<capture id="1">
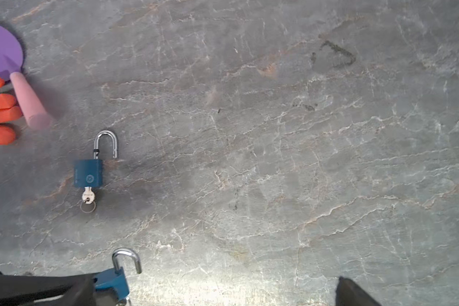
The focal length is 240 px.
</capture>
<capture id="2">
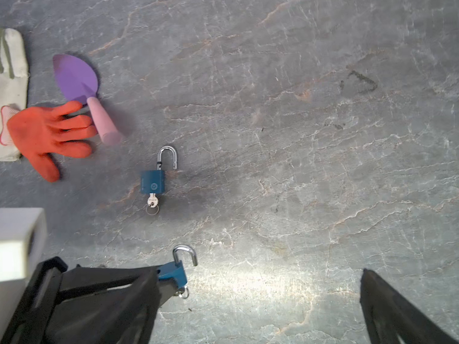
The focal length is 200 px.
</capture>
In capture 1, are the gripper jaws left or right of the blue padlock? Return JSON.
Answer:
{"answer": "right"}
